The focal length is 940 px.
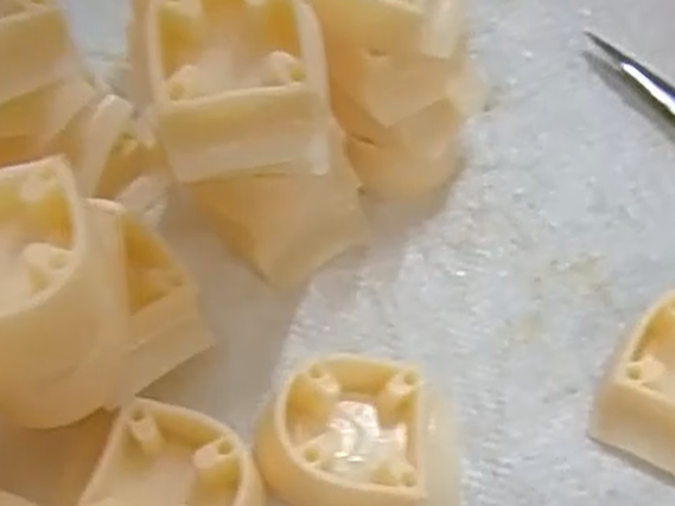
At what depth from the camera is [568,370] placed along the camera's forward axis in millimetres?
319

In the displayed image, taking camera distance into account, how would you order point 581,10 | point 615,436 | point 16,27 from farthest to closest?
point 581,10
point 615,436
point 16,27

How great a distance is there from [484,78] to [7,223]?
22.4cm

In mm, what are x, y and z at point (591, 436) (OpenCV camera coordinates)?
(82, 60, 304)

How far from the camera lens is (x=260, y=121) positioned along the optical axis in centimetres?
26.9

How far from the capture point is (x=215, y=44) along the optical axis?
10.78 inches

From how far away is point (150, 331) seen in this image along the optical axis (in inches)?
11.58

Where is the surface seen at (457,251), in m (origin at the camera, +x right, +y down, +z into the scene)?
(0.043, 0.000, 0.344)

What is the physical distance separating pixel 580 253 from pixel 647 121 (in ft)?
0.235

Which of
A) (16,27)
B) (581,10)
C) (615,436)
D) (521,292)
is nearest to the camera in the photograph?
(16,27)

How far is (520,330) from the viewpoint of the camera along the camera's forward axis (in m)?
0.327

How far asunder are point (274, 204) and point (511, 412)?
104mm

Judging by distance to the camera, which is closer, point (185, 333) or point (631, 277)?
point (185, 333)

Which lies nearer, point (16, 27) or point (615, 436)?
point (16, 27)

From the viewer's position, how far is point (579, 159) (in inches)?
14.74

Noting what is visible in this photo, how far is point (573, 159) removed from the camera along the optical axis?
1.225 feet

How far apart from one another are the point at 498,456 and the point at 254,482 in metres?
0.081

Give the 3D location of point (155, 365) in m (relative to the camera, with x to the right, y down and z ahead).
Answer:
(-0.058, 0.036, 0.295)

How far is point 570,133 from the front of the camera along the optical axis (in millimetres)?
381

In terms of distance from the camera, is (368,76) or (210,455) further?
(368,76)

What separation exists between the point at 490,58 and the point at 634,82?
0.059m

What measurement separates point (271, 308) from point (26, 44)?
0.388 ft

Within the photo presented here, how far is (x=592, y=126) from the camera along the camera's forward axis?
38.4 cm
